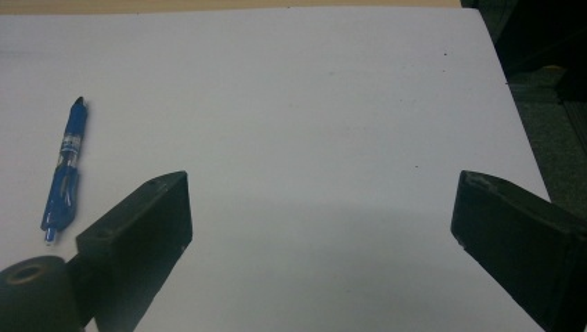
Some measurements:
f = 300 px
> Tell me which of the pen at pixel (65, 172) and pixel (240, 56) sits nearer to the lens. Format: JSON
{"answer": "pen at pixel (65, 172)"}
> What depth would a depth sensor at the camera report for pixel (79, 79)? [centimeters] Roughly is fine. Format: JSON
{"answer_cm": 30}
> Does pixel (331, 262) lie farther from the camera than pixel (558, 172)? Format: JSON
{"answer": false}
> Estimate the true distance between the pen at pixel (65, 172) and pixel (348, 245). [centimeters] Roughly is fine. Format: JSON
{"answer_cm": 20}
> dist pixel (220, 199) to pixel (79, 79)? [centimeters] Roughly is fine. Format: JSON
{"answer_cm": 23}
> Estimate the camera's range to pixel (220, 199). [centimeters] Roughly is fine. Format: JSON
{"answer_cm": 20}
